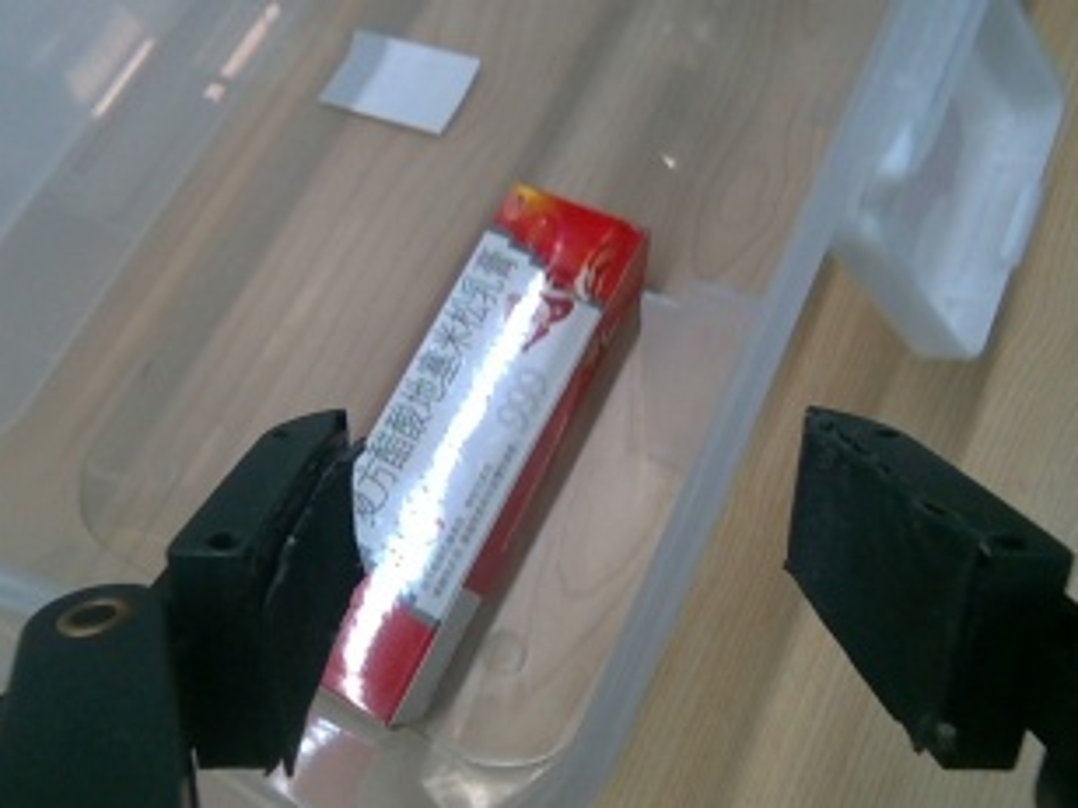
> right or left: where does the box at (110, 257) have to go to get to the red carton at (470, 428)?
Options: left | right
right
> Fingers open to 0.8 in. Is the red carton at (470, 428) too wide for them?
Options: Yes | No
Yes
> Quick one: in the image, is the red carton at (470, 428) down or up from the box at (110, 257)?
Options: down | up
down
